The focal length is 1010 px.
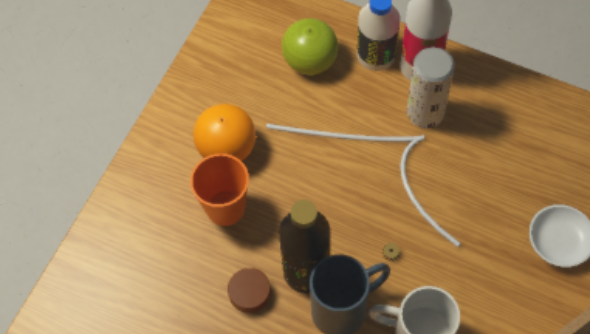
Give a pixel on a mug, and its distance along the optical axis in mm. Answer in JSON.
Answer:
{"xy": [423, 320], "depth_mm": 1283}

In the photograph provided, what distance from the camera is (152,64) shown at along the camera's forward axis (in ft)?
7.145

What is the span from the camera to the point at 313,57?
4.573 feet

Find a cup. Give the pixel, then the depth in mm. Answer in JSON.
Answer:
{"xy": [220, 187], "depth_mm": 1361}

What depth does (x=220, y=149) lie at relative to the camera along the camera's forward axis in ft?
4.368

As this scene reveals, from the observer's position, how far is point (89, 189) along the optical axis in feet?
6.730

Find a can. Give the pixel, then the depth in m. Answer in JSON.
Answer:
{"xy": [429, 87], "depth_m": 1.303}

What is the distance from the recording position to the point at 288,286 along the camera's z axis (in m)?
1.312

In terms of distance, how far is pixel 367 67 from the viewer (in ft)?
4.753
